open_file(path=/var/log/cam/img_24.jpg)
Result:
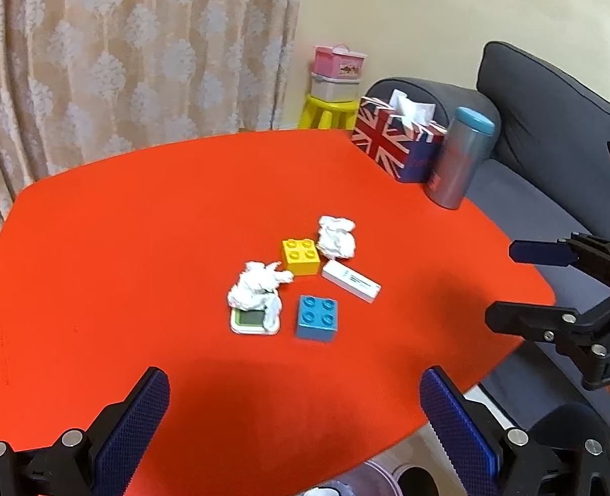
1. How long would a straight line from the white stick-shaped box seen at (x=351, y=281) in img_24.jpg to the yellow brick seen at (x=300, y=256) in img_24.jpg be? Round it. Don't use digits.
two inches
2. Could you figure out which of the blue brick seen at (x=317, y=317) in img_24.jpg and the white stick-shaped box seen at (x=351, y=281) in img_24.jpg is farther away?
the white stick-shaped box
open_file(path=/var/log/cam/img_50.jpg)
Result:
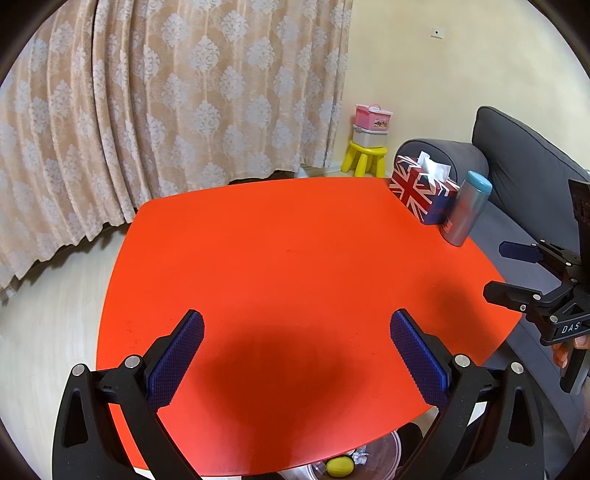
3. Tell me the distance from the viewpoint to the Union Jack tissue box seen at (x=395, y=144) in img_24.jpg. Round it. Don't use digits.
nineteen inches
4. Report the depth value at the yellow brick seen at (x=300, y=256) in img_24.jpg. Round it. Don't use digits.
twelve inches
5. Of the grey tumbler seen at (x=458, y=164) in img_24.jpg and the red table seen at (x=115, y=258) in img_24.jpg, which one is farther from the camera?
the grey tumbler
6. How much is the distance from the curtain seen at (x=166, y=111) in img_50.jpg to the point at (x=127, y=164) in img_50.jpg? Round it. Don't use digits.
twelve inches
